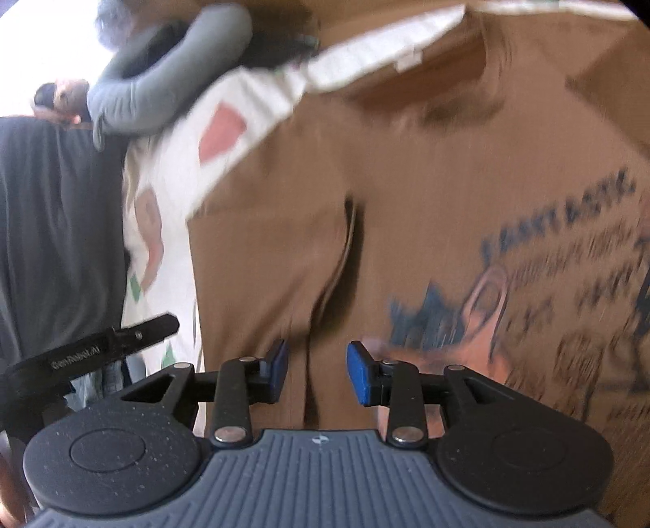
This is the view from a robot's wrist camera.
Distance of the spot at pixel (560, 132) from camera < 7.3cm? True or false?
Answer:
False.
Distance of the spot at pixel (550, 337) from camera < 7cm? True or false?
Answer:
False.
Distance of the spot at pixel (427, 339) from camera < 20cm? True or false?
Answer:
True.
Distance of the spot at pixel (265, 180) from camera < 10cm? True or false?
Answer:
False.
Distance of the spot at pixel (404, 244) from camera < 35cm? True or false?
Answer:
True.
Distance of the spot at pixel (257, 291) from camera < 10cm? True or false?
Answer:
False.
